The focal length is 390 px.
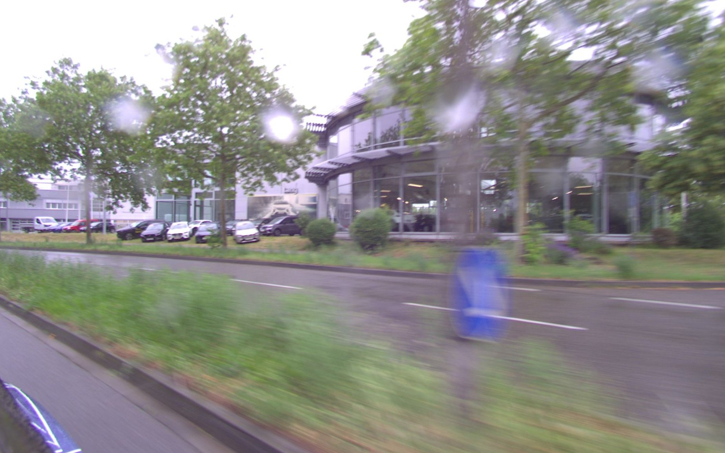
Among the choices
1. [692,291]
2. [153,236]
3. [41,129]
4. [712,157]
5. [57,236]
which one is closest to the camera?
[692,291]

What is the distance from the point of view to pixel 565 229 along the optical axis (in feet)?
71.8

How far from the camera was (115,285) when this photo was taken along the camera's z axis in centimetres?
799

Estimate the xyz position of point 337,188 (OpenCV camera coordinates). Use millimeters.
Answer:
(-1865, -2772, 29537)

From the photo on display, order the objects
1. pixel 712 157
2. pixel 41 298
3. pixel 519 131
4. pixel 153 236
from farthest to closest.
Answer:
pixel 153 236 > pixel 712 157 > pixel 519 131 > pixel 41 298

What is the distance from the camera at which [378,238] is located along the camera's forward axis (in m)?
19.9

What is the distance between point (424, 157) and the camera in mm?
23393

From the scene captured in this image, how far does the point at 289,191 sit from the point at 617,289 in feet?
112

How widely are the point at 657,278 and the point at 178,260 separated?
18185 millimetres

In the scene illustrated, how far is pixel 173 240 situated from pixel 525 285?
30120 millimetres

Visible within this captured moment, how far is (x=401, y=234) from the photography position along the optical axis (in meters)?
24.1

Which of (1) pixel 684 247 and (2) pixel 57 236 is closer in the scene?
(1) pixel 684 247

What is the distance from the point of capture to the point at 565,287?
31.4ft

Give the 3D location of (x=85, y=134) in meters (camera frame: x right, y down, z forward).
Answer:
(-17.18, -5.54, 23.80)

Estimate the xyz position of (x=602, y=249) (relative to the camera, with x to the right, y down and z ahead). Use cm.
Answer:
(1028, 95, 1712)

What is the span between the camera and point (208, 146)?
65.8 ft

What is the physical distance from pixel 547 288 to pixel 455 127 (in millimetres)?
8159

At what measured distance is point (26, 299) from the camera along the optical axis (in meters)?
7.01

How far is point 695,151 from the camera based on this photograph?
14.6 metres

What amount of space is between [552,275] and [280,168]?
14.8m

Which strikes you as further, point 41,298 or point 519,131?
point 519,131

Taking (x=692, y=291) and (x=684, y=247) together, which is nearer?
(x=692, y=291)

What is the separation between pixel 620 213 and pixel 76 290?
93.8ft
